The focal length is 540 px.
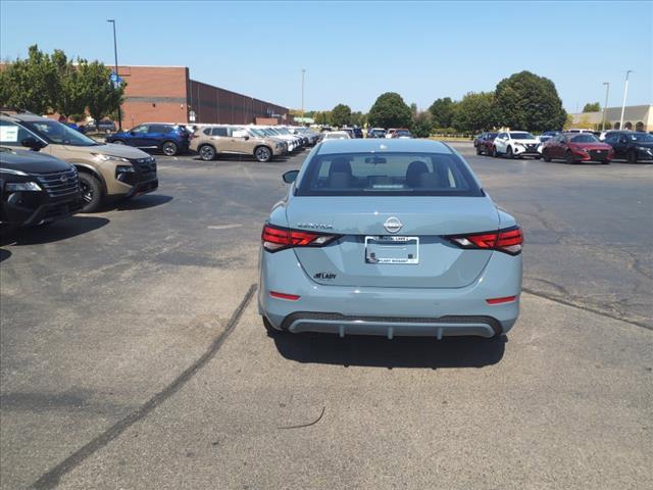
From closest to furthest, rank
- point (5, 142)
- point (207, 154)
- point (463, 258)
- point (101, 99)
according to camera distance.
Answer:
point (463, 258)
point (5, 142)
point (207, 154)
point (101, 99)

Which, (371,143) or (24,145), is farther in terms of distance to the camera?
(24,145)

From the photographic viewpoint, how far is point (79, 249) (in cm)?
747

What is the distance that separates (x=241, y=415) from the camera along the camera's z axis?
131 inches

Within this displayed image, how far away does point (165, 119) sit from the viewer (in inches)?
2474

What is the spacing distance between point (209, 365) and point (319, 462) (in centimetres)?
142

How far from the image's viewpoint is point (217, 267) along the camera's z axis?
6.66 meters

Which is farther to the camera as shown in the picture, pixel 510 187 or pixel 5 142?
pixel 510 187

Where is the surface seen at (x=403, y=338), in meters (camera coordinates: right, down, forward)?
(0.65, 0.78, 4.52)

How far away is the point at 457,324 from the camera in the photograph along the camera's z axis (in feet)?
11.5

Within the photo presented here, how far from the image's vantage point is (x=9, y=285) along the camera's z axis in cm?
585

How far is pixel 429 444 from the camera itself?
3059mm

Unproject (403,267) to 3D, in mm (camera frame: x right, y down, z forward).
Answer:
(497, 148, 3471)

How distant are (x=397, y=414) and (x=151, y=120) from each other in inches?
2538

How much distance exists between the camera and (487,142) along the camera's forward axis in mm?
36344

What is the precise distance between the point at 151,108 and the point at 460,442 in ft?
215

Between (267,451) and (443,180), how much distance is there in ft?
8.07

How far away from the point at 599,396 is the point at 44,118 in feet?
35.1

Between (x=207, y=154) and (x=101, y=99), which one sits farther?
(x=101, y=99)

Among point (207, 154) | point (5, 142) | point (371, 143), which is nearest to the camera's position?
point (371, 143)

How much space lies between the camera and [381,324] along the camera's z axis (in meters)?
3.52

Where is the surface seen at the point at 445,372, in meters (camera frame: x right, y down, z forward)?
(0.87, 0.93, 3.95)

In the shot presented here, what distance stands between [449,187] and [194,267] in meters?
3.67
